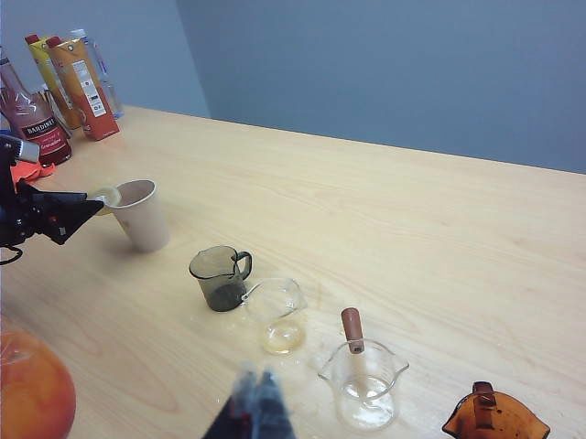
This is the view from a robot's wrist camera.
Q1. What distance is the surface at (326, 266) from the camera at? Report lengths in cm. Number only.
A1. 55

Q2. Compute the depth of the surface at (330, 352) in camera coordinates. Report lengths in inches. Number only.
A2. 17

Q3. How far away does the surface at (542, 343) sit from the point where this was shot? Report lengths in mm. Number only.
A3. 411

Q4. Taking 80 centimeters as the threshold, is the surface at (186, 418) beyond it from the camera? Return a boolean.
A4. false

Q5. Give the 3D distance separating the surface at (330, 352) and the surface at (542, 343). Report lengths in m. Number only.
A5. 0.21

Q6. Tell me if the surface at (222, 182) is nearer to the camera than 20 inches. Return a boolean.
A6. false

